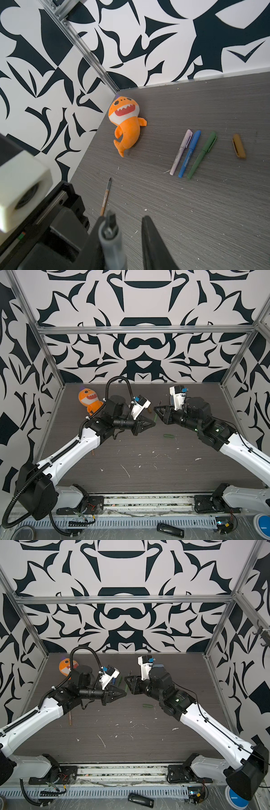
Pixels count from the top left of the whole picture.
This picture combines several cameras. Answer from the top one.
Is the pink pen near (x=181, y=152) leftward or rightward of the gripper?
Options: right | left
right
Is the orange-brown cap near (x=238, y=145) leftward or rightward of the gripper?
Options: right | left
right
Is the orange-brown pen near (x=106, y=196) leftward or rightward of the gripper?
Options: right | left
left
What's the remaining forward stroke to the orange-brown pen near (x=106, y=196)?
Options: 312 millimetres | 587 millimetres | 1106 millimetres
312 millimetres
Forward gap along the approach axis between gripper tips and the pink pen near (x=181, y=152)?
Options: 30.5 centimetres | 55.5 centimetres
30.5 centimetres
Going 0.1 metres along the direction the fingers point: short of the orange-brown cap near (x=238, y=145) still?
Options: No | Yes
Yes
